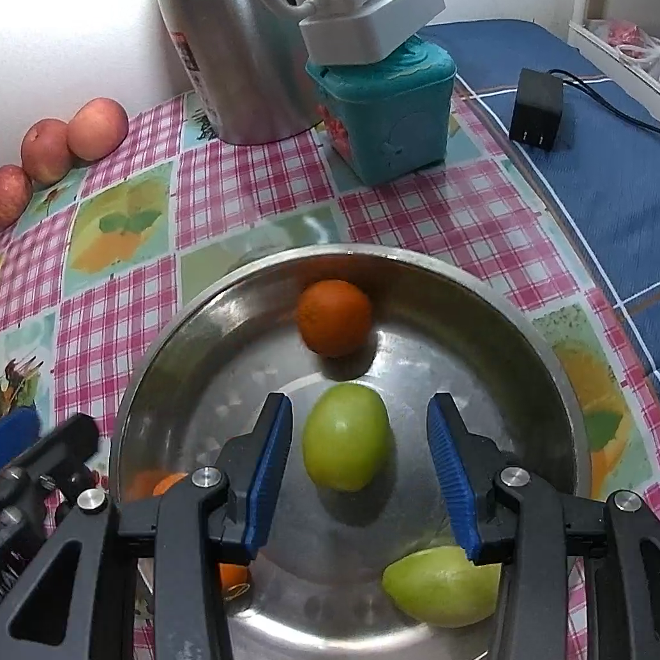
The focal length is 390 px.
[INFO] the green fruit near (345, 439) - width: 38 millimetres
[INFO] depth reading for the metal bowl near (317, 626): 146 millimetres
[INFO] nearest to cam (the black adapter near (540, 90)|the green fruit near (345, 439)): the green fruit
